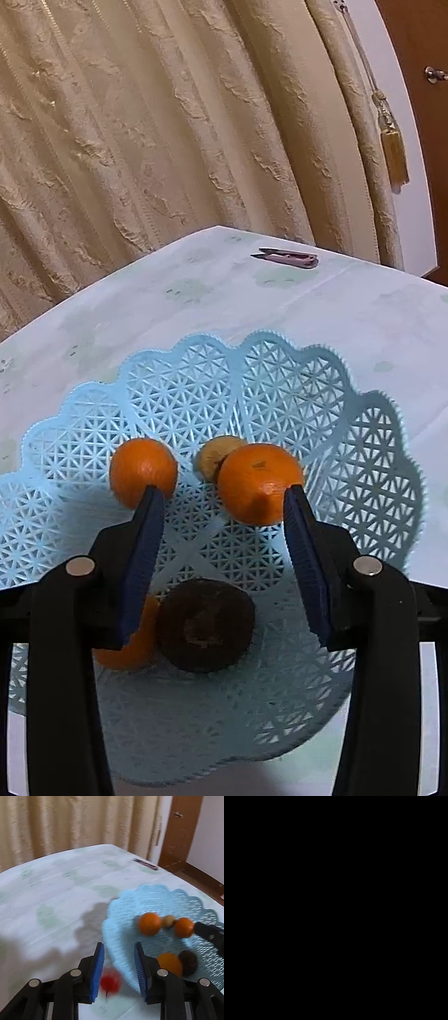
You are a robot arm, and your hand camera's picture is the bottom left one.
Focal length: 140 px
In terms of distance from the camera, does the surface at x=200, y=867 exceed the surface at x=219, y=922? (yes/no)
Yes.

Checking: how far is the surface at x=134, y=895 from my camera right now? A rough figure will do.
0.25 metres.

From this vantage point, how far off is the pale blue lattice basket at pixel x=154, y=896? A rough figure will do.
0.26 metres.

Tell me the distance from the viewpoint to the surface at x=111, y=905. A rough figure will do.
0.20 metres.

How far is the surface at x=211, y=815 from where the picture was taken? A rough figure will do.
1.43 metres.

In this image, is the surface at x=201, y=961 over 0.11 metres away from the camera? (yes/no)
Yes.

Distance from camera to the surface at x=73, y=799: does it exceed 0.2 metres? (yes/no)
Yes.

